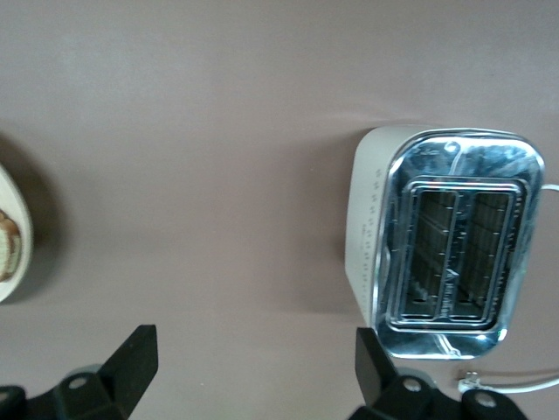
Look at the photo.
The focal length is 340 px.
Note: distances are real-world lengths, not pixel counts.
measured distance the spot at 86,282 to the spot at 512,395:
30.0 inches
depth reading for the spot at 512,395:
23.6 inches
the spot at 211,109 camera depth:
18.5 inches
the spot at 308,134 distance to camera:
18.9 inches
